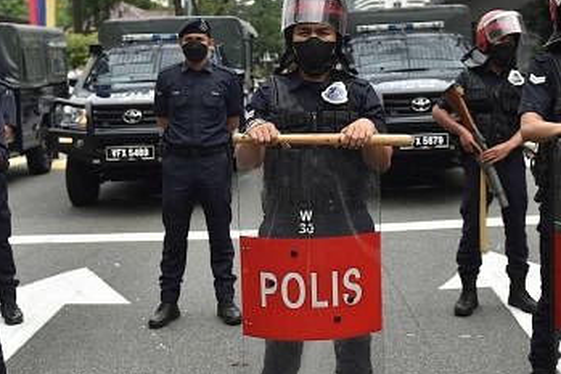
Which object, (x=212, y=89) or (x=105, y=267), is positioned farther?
(x=105, y=267)

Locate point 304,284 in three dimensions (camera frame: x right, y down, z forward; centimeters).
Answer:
(9, 37, 381)

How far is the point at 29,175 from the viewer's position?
15.0 meters

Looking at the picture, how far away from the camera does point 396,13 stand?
544 inches

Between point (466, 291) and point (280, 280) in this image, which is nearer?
point (280, 280)

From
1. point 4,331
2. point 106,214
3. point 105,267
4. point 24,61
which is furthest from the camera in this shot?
point 24,61

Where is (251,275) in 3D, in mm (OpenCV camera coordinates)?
(-110, 337, 3879)

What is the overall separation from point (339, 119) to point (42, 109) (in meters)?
11.4

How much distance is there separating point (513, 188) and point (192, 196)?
6.81 feet

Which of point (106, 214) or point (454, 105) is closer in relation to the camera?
point (454, 105)

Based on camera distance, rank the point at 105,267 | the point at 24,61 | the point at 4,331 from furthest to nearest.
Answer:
the point at 24,61 → the point at 105,267 → the point at 4,331

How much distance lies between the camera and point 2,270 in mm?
6410

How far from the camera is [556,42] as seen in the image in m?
4.17

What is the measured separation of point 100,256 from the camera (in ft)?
28.3

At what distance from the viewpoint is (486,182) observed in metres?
6.29

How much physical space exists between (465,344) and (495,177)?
109 cm

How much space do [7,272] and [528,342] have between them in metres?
3.23

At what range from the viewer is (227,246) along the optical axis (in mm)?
6534

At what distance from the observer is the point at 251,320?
3.92 m

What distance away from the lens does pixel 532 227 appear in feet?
30.7

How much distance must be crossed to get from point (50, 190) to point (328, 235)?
987 centimetres

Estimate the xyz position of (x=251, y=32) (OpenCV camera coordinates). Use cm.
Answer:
(-47, -251, 1617)

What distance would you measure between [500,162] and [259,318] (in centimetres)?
306
